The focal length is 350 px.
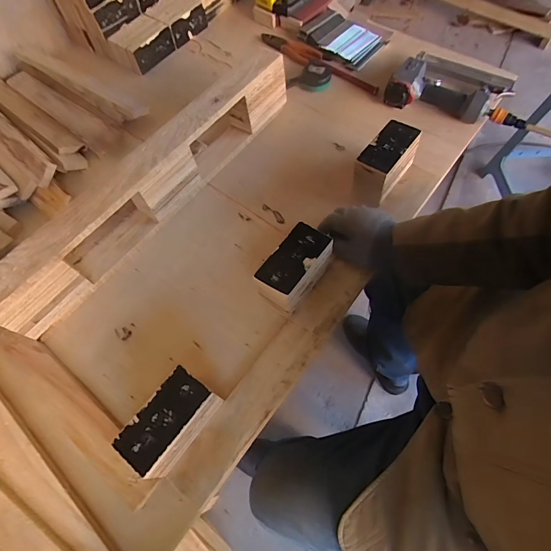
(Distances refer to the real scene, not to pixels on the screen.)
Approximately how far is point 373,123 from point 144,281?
1.839 ft

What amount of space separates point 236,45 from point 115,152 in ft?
1.400

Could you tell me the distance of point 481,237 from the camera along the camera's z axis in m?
0.461

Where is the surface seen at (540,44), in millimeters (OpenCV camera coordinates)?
(1387, -1208, 1851)

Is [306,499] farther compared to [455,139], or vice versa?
[455,139]

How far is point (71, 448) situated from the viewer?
476 mm

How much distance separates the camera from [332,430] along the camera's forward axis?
1037 mm

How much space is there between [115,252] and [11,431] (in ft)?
0.987

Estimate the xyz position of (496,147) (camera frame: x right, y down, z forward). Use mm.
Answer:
(930, -537, 1489)

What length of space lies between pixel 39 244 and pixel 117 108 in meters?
0.392

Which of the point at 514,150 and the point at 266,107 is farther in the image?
the point at 514,150

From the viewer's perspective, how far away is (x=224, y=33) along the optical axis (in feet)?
2.990

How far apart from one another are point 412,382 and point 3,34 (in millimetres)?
1360

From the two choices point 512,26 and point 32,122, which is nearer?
point 32,122

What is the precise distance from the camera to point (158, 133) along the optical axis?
0.605 m

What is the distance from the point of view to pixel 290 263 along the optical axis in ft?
1.690

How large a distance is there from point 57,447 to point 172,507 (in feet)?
0.578

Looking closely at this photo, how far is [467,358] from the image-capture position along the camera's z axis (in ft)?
1.117

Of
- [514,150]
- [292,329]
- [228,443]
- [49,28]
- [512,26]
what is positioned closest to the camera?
[228,443]

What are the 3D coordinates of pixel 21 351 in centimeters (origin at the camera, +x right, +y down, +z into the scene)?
(-39.2, 11.8, 54.7)

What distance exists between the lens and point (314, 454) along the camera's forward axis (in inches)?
22.01

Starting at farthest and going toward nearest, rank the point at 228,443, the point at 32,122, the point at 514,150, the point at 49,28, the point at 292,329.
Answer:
1. the point at 514,150
2. the point at 49,28
3. the point at 32,122
4. the point at 292,329
5. the point at 228,443

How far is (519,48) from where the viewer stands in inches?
72.66
